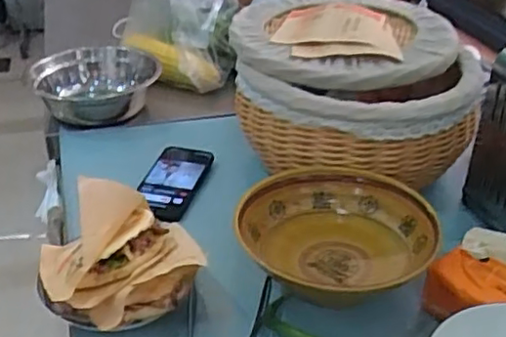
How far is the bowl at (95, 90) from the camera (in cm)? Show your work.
Endpoints: (28, 80), (161, 74)
Actual size: about 21.7 cm
Apparent size = sqrt((161 - 28)^2 + (80 - 74)^2) = 133 px
Focal length: about 640 px
Depth = focal length * actual size / apparent size = 640 * 21.7 / 133 = 104.4 cm
